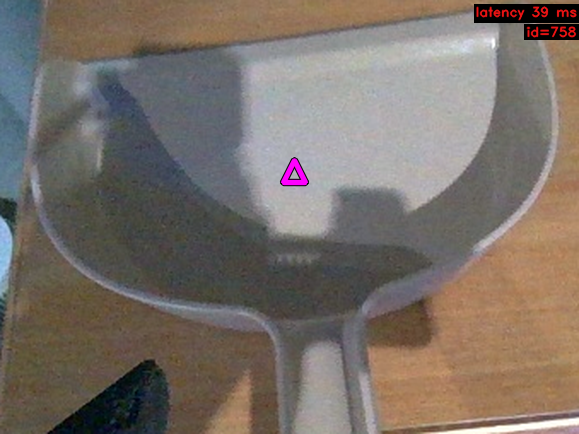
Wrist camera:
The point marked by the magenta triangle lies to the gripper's left.
